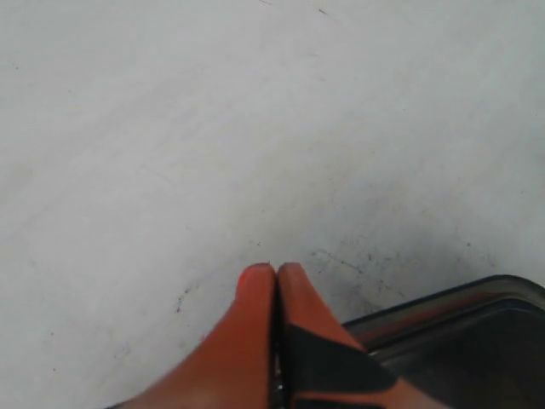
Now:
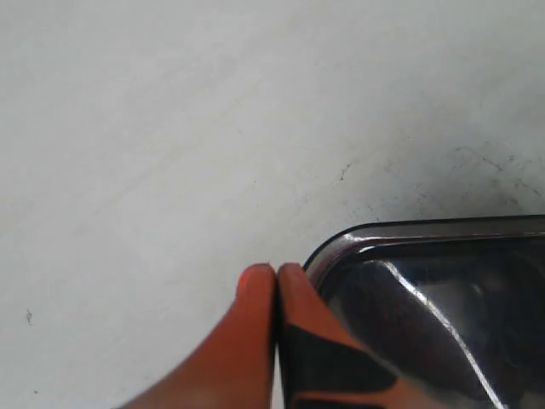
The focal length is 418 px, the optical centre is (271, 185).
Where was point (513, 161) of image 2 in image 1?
[372, 262]
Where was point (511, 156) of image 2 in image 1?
[368, 256]
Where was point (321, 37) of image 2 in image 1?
[149, 136]
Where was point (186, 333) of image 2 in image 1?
out of view
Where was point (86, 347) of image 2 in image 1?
out of view
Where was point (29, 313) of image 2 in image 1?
out of view
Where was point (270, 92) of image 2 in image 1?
[80, 204]
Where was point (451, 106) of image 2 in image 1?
[301, 206]
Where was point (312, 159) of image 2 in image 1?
[137, 289]
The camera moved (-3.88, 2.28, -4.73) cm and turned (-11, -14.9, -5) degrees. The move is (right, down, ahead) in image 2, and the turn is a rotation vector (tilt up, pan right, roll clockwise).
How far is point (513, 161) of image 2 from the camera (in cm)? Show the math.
Match in image 1: (372, 262)
Lens distortion: small
With the camera's turn undone = (372, 262) rotated by (11, 14.9, 5) degrees = (490, 198)
Parallax in y = 198 - 161 = 37 px
Pixels from centre = 198 - 185 = 13 px
Depth = (focal length * move down - pixels from centre * move ahead) / parallax = (418 * 2.28 - 13 * (-4.73)) / 37 = (953.04 - (-61.49)) / 37 = 1014.53 / 37 = 27.4 cm
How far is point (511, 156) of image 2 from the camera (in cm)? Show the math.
Match in image 1: (368, 256)
Lens distortion: small
With the camera's turn undone = (368, 256) rotated by (11, 14.9, 5) degrees = (486, 192)
Parallax in y = 192 - 156 = 36 px
Pixels from centre = 192 - 185 = 7 px
Depth = (focal length * move down - pixels from centre * move ahead) / parallax = (418 * 2.28 - 7 * (-4.73)) / 36 = (953.04 - (-33.11)) / 36 = 986.15 / 36 = 27.4 cm
